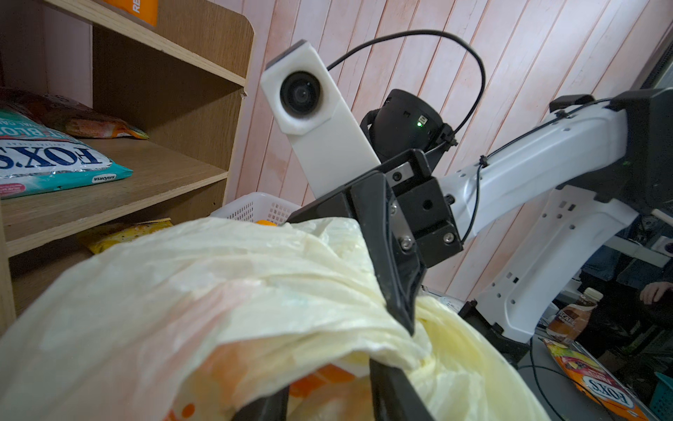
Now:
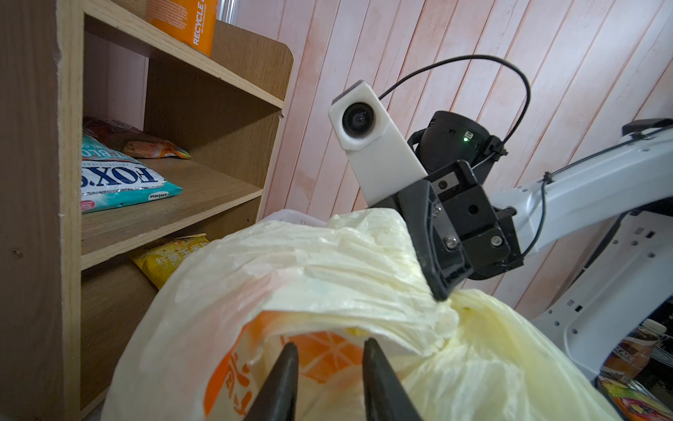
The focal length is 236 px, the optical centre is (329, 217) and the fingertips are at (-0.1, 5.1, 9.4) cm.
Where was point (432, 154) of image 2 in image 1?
[386, 137]
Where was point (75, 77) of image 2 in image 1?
out of view
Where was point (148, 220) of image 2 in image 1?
[91, 204]
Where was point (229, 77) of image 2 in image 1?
[174, 50]
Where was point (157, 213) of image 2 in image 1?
[102, 197]
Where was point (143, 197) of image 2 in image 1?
[86, 180]
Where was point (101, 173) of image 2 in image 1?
[30, 153]
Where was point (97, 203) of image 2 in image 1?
[28, 186]
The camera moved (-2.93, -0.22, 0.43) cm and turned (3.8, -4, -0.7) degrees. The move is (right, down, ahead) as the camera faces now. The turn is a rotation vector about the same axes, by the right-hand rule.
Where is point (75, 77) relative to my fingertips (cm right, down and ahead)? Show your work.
In image 1: out of view, so can't triangulate
Depth by eye ≈ 12.7 cm
Right of the camera ≈ -13.6 cm
Down from the camera ≈ -7.1 cm
From the fingertips = (right, down, depth) − fingertips = (-13.6, -7.1, 12.7) − (-0.1, 5.1, 9.4) = (-13.5, -12.2, 3.3) cm
Would closing now pinch that exact spot? no
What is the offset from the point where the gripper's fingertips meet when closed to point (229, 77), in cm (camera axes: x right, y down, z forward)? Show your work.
In image 1: (174, 50)
Lens distortion: small
With the camera's turn undone = (174, 50) rotated by (-3.8, 4, 0.7) degrees = (204, 77)
Parallax in x = 204 − 229 = -25 px
Pixels from centre = 204 − 329 = -125 px
Depth = (focal length × move right − pixels from centre × move ahead) ÷ parallax = (236 × (-2.93) − (-125) × 0.43) ÷ (-25) = (-691.48 − (-53.75)) ÷ (-25) = -637.73 ÷ (-25) = 25.5 cm
Right of the camera ≈ -10.8 cm
Down from the camera ≈ -14.2 cm
From the fingertips = (right, down, depth) − fingertips = (-10.8, -14.2, 25.5) − (-0.1, 5.1, 9.4) = (-10.7, -19.3, 16.1) cm
Would closing now pinch that exact spot? no
